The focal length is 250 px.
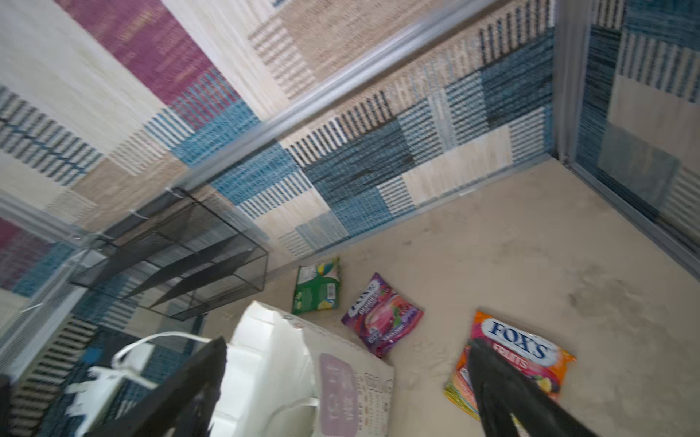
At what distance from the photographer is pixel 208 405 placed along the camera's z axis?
0.277 ft

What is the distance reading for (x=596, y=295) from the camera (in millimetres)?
390

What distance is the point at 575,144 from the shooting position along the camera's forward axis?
0.55m

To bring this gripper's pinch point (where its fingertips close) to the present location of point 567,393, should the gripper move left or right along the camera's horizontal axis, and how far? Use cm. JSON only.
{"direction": "right", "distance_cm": 31.1}

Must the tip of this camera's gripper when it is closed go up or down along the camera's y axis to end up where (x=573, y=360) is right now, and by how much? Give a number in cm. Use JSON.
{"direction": "down", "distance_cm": 14.5}

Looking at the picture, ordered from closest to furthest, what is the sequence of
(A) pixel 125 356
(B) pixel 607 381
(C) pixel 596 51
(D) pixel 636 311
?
(A) pixel 125 356 < (B) pixel 607 381 < (D) pixel 636 311 < (C) pixel 596 51

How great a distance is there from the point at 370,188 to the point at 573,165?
47.3cm

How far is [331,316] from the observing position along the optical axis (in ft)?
2.00

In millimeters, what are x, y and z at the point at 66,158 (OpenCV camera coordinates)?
(-608, -116, 535)

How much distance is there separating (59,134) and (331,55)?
572 millimetres

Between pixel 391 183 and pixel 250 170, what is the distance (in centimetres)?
35.7

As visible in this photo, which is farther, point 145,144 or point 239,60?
point 145,144

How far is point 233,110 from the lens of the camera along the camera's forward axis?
498mm

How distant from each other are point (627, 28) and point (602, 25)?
44mm

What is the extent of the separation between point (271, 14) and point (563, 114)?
60.2cm

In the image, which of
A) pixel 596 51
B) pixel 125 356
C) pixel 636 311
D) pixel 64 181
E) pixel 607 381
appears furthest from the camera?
pixel 64 181

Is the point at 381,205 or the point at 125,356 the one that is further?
the point at 381,205

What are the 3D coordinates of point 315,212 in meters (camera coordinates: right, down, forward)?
(-0.087, -0.008, 0.701)

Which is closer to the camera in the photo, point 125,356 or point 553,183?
point 125,356

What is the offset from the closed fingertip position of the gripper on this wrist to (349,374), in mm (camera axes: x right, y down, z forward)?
(6, 148, 234)

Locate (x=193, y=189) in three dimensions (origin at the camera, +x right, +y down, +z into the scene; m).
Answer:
(-0.384, -0.061, 0.622)

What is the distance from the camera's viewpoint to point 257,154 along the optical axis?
57.3 centimetres

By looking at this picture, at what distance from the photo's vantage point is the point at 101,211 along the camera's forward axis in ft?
2.10

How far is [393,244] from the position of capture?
0.65 meters

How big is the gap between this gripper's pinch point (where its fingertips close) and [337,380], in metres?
0.25

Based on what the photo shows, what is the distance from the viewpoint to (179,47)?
0.42m

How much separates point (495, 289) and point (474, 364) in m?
0.45
